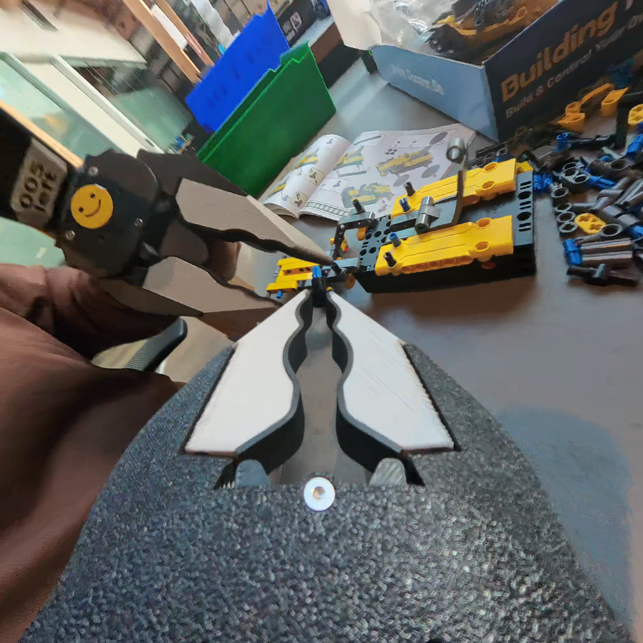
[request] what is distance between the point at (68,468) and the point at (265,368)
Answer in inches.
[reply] Roughly 9.1 in.
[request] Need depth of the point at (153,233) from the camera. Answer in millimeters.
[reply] Roughly 168 mm.
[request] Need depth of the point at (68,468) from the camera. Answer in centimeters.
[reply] Roughly 20.4 cm.
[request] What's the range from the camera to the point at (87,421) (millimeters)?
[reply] Roughly 238 mm.
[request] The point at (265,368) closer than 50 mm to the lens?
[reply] No.
